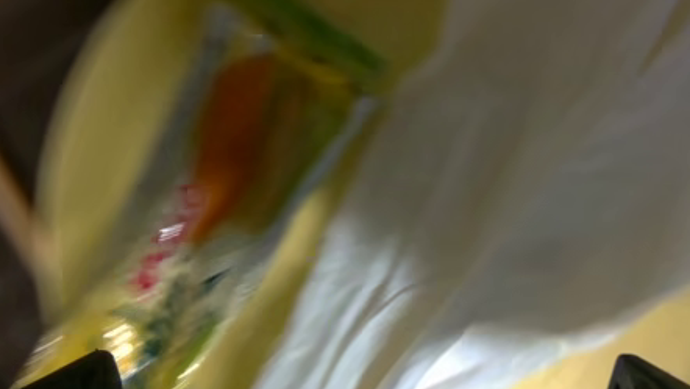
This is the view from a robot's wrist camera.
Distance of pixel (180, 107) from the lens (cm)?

13 centimetres

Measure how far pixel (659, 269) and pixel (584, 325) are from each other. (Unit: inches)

1 inch

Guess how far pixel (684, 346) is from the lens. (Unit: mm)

122 millimetres

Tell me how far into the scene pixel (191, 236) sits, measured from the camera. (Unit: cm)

14 centimetres

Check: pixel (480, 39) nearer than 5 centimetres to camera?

No

